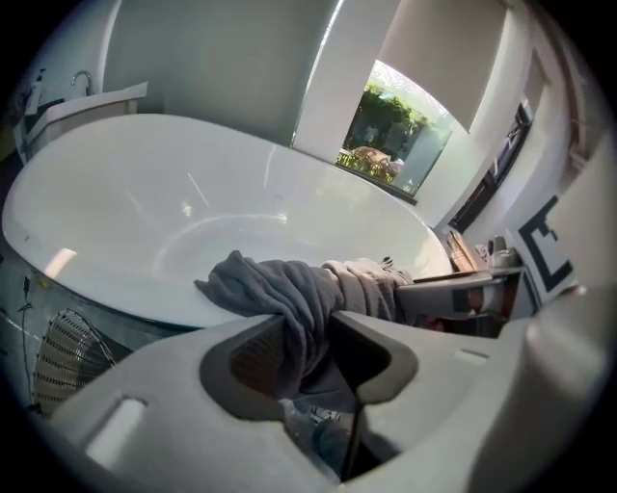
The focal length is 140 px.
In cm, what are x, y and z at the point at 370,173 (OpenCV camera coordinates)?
(47.1, -51.3, 98.8)

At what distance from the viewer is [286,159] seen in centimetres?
54.2

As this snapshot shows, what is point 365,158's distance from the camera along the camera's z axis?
0.908 metres

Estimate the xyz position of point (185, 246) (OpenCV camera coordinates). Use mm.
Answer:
(-540, 19, 532)

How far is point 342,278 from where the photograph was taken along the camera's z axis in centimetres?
11.7

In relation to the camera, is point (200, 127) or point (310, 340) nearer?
point (310, 340)

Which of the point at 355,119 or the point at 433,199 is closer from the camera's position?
the point at 355,119

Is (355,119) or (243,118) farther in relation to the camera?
(355,119)

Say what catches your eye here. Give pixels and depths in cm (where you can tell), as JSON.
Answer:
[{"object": "round wire basket", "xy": [62, 351]}, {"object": "grey cloth", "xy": [280, 284], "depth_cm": 10.2}, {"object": "white bathtub", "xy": [242, 184], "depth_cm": 57.9}]

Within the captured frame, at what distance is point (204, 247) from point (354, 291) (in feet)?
2.187

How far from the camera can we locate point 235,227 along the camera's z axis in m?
0.665

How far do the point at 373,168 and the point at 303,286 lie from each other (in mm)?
1140

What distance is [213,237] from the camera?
1.982ft

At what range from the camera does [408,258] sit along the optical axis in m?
0.490

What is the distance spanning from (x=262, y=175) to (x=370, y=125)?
778 millimetres

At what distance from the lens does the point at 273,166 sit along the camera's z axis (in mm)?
552

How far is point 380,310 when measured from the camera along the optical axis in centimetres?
11.7

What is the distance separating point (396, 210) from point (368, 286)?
0.586 meters
